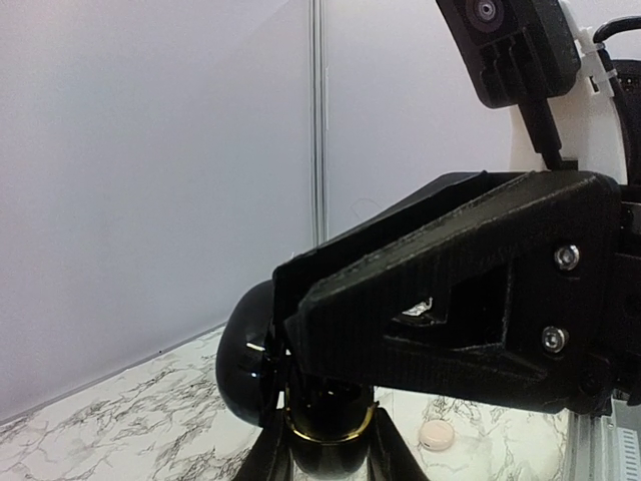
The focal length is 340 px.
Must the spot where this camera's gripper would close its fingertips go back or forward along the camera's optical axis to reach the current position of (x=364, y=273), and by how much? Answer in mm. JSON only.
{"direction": "back", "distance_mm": 31}

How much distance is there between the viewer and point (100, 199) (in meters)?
0.505

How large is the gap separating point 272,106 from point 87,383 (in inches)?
29.67

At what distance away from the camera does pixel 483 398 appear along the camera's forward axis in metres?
0.069

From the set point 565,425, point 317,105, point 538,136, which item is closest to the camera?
point 538,136

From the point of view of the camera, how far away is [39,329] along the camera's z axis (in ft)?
1.396

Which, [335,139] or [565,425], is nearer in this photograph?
[565,425]

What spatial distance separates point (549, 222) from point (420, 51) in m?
0.829

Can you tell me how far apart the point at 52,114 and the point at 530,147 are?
2.075 ft

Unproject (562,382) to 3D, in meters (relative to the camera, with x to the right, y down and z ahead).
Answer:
(0.063, 0.036, 0.070)

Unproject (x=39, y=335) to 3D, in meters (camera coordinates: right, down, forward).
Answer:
(-0.497, 0.152, 0.426)

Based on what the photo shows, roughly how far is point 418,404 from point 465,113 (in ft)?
2.036

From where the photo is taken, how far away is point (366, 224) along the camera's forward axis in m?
0.088

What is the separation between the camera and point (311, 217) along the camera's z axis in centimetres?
99.5

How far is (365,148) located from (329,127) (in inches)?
5.37

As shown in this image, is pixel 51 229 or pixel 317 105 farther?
pixel 317 105

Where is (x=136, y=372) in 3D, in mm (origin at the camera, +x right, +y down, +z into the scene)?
(-359, 236, 540)

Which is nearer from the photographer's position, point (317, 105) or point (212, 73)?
point (212, 73)

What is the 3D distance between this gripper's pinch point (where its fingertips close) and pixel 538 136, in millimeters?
114

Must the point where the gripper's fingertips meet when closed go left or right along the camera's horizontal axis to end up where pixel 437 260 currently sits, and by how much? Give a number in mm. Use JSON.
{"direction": "right", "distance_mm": 20}

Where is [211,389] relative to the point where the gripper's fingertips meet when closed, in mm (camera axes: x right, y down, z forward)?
(-195, 186, 421)

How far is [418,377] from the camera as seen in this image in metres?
0.065

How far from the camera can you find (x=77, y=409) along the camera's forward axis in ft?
1.365

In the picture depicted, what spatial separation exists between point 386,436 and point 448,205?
0.066 meters

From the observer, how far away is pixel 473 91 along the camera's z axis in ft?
2.193

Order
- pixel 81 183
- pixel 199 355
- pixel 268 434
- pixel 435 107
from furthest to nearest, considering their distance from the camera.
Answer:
pixel 435 107
pixel 199 355
pixel 81 183
pixel 268 434

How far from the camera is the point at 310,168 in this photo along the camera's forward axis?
3.147 feet
